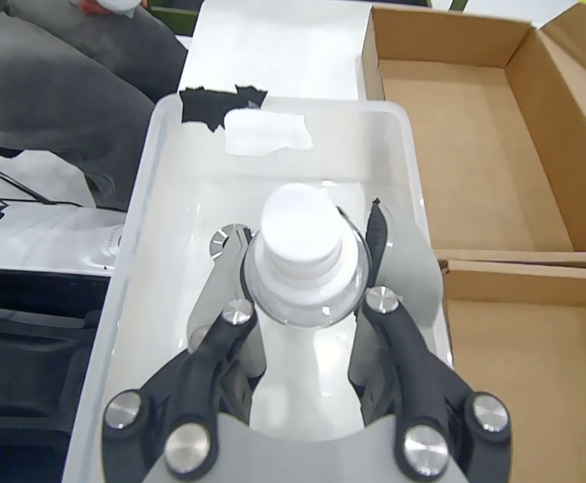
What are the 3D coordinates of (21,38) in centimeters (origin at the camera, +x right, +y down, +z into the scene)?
(-39.0, -28.9, 44.7)

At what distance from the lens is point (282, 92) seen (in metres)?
0.39

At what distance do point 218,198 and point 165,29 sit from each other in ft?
1.47

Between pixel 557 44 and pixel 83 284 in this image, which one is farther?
pixel 83 284

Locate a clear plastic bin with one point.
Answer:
(129, 223)

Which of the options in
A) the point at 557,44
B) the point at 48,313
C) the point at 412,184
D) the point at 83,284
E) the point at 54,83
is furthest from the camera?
the point at 48,313

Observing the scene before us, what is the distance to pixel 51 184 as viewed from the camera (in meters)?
0.97

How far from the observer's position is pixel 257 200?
12.73 inches

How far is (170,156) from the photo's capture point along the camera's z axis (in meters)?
0.27

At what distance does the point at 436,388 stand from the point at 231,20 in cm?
52.3

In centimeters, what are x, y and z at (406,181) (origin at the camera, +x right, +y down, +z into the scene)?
(8.2, -4.4, 22.4)

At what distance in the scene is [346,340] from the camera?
0.27 m

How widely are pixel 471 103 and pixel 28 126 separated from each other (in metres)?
0.63

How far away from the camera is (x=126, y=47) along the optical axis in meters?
0.53

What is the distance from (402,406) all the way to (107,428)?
6.3 cm

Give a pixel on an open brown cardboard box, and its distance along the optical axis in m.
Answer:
(559, 423), 0.233 m

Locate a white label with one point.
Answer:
(270, 132)

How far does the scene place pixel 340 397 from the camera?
25.3cm

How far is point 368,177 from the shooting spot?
320mm

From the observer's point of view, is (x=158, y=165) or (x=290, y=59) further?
(x=290, y=59)
